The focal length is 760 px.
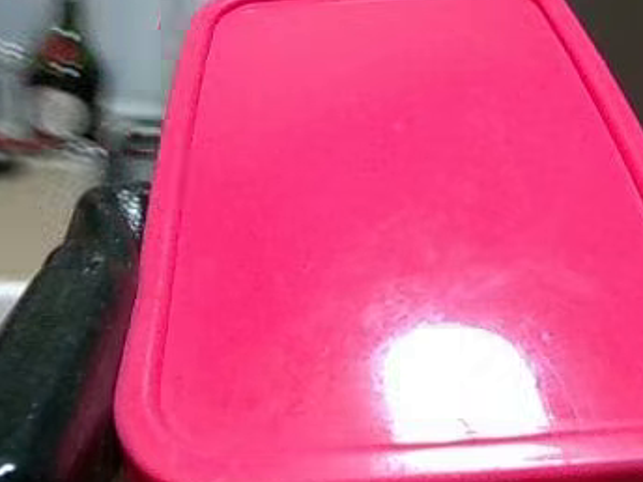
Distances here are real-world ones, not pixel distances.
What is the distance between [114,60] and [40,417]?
38.39 inches

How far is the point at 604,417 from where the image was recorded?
0.063 meters

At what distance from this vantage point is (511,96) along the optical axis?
90 millimetres

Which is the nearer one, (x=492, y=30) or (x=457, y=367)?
(x=457, y=367)

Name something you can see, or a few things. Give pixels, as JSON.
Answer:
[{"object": "pink-lidded clear container", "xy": [430, 262]}]

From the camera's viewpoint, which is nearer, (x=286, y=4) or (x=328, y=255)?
(x=328, y=255)

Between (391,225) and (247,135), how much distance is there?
0.021m

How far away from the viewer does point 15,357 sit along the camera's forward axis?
6.2 centimetres

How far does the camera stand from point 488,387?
0.218 ft

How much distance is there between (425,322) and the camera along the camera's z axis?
0.234 feet

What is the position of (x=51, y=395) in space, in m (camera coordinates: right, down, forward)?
(-0.021, 0.012, 0.060)

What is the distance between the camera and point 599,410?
2.50 inches

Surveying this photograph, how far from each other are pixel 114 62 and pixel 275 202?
95.3 cm

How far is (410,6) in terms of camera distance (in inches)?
4.14

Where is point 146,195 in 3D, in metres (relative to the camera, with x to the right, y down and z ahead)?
(-0.019, -0.005, 0.084)

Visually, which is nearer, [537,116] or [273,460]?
[273,460]

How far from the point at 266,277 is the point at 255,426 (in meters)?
0.016

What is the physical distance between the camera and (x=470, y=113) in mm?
89
